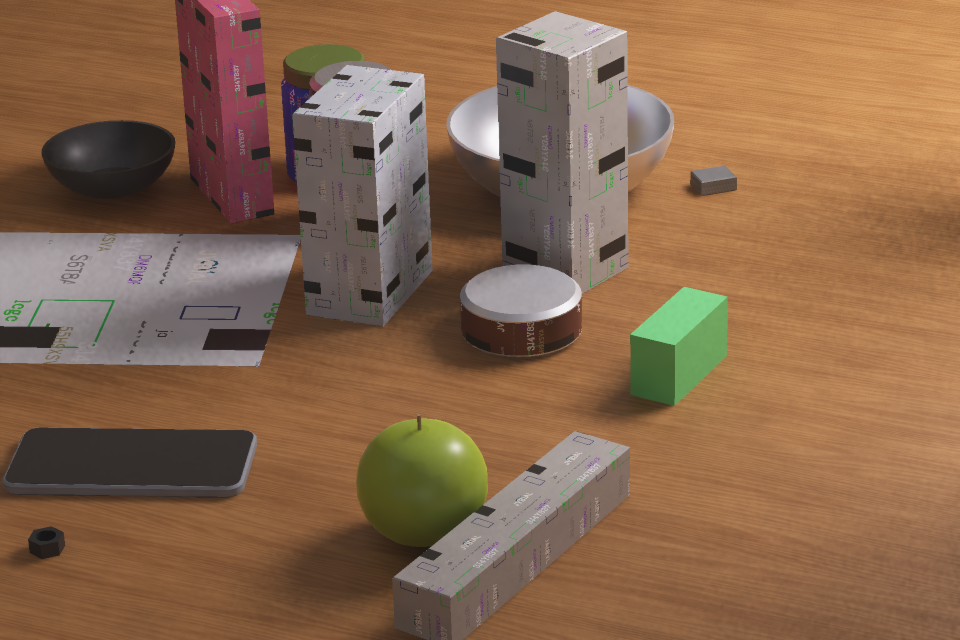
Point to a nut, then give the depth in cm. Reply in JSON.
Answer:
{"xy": [46, 542], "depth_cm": 162.4}

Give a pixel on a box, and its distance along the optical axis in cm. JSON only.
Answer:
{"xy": [564, 147], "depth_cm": 186.3}

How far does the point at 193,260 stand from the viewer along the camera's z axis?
6.533 feet

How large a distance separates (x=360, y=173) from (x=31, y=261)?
307mm

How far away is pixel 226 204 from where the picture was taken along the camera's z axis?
204.5 centimetres

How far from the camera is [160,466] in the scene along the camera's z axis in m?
1.71

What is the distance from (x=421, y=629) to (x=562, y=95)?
0.47m

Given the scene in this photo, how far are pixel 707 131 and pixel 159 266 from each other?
18.93 inches

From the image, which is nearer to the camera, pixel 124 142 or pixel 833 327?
pixel 833 327

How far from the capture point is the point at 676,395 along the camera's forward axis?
1771 mm

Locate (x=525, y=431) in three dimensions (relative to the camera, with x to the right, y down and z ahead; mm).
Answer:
(30, 73, 1748)

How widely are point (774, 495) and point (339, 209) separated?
38.7cm

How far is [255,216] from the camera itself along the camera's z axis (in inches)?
80.80

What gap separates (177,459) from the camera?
5.620 feet

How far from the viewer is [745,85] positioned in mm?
2262

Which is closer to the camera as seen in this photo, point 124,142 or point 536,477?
point 536,477

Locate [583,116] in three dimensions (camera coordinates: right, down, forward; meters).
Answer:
(0.072, -0.142, 1.861)

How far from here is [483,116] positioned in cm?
211.6

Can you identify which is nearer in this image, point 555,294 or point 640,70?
point 555,294
